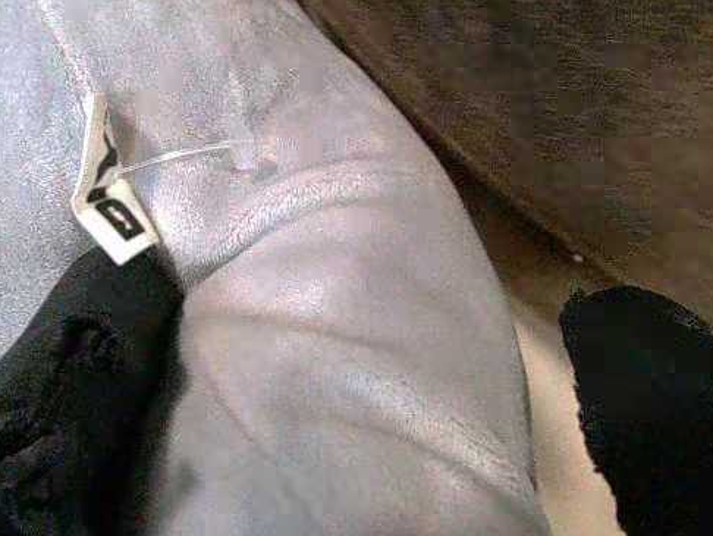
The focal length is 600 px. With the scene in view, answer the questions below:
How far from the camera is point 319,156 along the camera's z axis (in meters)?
0.106

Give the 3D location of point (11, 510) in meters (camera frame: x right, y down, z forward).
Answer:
(-0.032, 0.023, 0.054)

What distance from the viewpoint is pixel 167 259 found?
95 mm

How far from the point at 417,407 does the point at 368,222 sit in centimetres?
3.3

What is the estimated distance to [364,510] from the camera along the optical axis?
6.7 centimetres

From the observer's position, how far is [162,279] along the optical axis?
0.090m

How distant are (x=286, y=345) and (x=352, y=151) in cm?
4.4

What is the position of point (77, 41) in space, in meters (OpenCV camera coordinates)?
(-0.051, -0.041, 0.103)

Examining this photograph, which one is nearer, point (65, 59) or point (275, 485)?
point (275, 485)

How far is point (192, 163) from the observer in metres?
0.101

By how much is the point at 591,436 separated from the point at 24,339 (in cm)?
8.3

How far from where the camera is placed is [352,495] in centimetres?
6.8

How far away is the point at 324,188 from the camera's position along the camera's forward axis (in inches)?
4.01

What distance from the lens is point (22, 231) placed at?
0.100m

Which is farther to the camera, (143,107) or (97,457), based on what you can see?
(143,107)

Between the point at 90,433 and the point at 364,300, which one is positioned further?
the point at 364,300

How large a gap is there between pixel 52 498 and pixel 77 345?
0.017 metres

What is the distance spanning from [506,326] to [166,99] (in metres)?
0.073

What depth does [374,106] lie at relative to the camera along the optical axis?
0.393 feet

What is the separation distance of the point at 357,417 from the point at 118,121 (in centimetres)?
6.8

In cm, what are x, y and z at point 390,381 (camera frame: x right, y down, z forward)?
(0.4, 1.5, 7.8)
